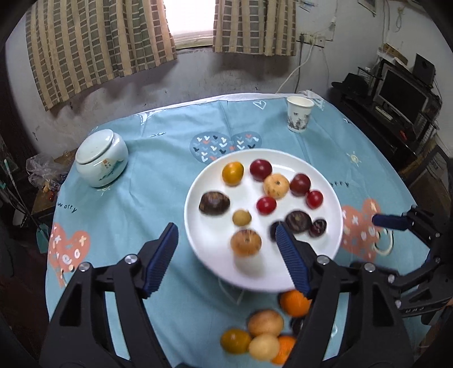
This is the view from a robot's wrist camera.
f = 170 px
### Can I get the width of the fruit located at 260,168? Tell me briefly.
39 millimetres wide.

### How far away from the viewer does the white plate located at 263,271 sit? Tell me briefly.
215 millimetres, roughly.

